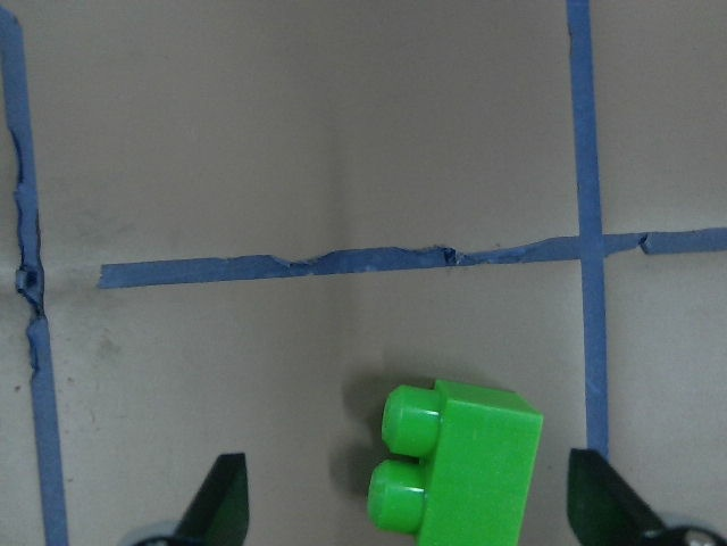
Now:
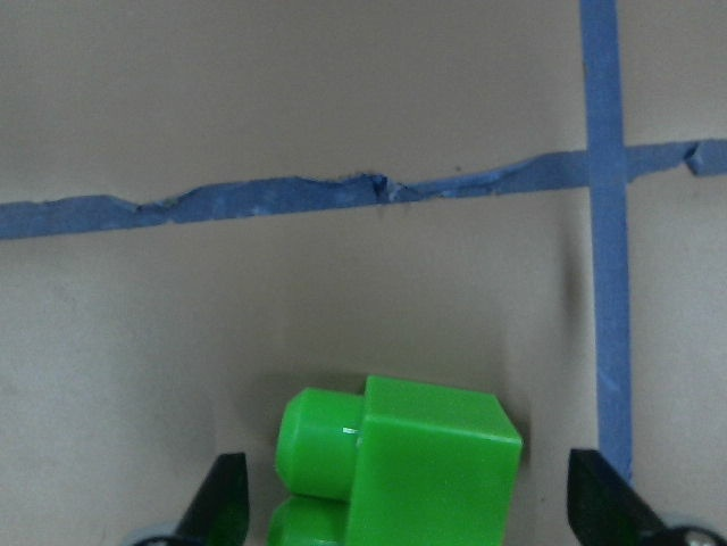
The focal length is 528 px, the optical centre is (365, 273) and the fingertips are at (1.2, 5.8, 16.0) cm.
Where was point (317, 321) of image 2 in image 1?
[403, 342]
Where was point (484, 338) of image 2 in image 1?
[512, 356]
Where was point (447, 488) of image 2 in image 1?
[495, 449]
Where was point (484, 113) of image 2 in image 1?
[515, 210]
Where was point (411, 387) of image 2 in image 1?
[466, 386]
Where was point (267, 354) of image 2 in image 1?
[369, 363]
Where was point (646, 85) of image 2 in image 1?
[616, 197]
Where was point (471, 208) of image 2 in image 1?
[507, 271]
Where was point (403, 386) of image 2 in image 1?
[461, 386]
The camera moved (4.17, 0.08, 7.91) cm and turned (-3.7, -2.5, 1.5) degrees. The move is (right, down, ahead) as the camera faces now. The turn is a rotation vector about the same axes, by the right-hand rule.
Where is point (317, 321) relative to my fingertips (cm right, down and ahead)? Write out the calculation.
Match in image 1: (403, 342)
Lens distortion: small
With the camera's turn undone = (403, 342) rotated by (3.7, 2.5, -1.5) degrees = (427, 306)
Disparity in x = 427 - 317 = 110 px
Pixels from centre = 427 - 365 = 62 px
Depth = (focal length * move right - pixels from centre * move ahead) / disparity = (528 * 4.17 - 62 * 7.91) / 110 = (2201.76 - 490.42) / 110 = 1711.34 / 110 = 15.6 cm
Right of the camera = (x - centre x) * depth / focal length = (317 - 365) * 15.6 / 528 = -1.4 cm
Down from the camera = (y - centre y) * depth / focal length = (321 - 273) * 15.6 / 528 = 1.4 cm
From the fingertips = (right, down, depth) - fingertips = (-1.4, 1.4, 15.6) - (1.2, 5.8, 16.0) = (-2.6, -4.4, -0.4) cm
If I closed now, would that point be between the fingertips? no
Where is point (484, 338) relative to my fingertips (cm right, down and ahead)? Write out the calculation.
Match in image 1: (512, 356)
Lens distortion: small
With the camera's turn undone = (512, 356) rotated by (3.7, 2.5, -1.5) degrees = (538, 318)
Disparity in x = 538 - 484 = 54 px
Pixels from centre = 538 - 365 = 173 px
Depth = (focal length * move right - pixels from centre * move ahead) / disparity = (528 * 4.17 - 173 * 7.91) / 54 = (2201.76 - 1368.43) / 54 = 833.33 / 54 = 15.4 cm
Right of the camera = (x - centre x) * depth / focal length = (484 - 365) * 15.4 / 528 = 3.5 cm
Down from the camera = (y - centre y) * depth / focal length = (338 - 273) * 15.4 / 528 = 1.9 cm
From the fingertips = (right, down, depth) - fingertips = (3.5, 1.9, 15.4) - (1.2, 5.8, 16.0) = (2.3, -3.9, -0.6) cm
If I closed now, would that point be between the fingertips? no
